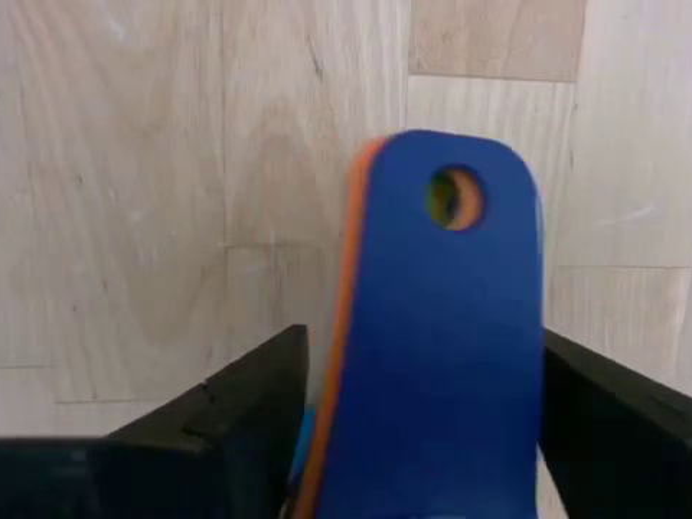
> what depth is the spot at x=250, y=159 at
12 cm
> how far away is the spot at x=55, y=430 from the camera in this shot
13 cm
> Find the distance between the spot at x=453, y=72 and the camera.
12 cm
